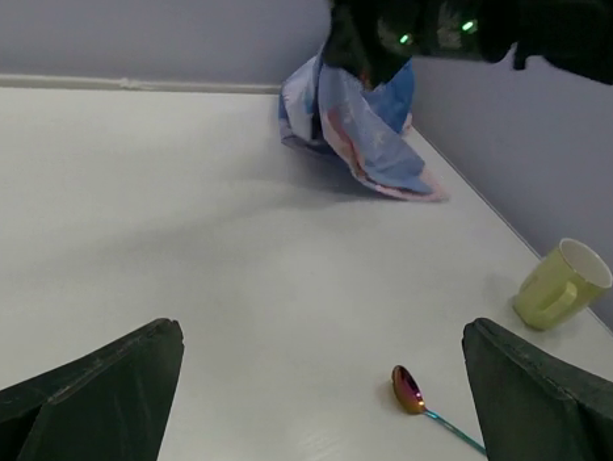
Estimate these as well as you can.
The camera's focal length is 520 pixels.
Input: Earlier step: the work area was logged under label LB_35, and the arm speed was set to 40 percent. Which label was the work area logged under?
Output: LB_35
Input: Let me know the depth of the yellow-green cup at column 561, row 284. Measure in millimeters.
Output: Roughly 611 mm.
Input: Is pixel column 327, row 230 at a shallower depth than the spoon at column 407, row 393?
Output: no
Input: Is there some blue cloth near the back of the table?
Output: Yes
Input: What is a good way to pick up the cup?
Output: Grip it gently by the handle or rim
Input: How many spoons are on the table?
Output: One
